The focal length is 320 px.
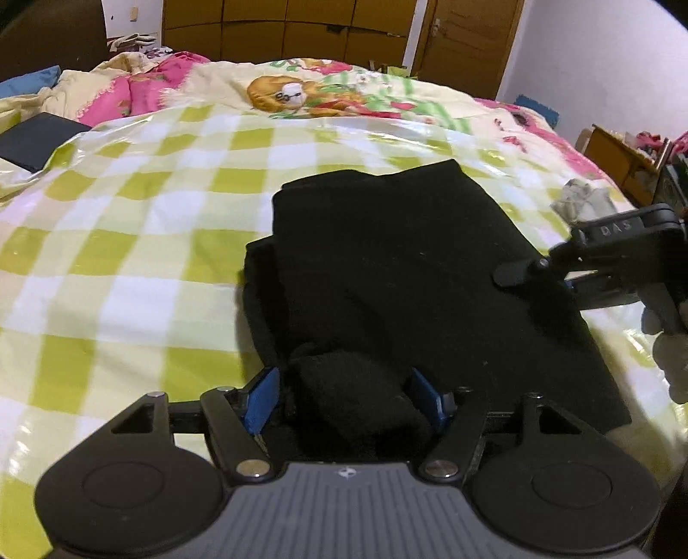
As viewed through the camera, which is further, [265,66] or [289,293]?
[265,66]

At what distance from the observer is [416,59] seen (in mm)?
2121

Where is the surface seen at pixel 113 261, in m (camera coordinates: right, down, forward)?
(-0.187, -0.029, 0.206)

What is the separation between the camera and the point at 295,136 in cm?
37.9

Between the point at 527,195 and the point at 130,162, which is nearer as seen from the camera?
the point at 130,162

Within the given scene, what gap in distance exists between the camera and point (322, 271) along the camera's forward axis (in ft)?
0.588

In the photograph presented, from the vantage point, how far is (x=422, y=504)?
0.049m

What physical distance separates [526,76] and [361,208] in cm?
307.7

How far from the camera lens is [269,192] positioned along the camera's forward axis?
11.59 inches

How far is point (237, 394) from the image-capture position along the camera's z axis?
0.099m

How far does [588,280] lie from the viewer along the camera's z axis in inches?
7.81

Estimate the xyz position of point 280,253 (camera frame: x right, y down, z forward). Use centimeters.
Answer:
(-3.9, -2.5, 18.3)

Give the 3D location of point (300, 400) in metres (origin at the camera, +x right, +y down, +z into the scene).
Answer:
(-0.020, 0.045, 0.133)

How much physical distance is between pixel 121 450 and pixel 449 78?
10.211ft

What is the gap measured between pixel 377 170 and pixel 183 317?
0.261 m

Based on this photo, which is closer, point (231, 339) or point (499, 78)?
point (231, 339)

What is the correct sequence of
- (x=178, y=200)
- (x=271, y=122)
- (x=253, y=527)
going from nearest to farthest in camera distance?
(x=253, y=527), (x=178, y=200), (x=271, y=122)

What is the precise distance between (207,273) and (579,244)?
24.0cm

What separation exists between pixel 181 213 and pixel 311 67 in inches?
33.13

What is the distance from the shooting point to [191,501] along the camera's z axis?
46 millimetres

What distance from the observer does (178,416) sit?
0.274ft

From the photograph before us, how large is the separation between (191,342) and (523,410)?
176 mm

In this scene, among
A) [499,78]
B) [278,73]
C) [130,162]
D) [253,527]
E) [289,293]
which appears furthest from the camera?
[499,78]
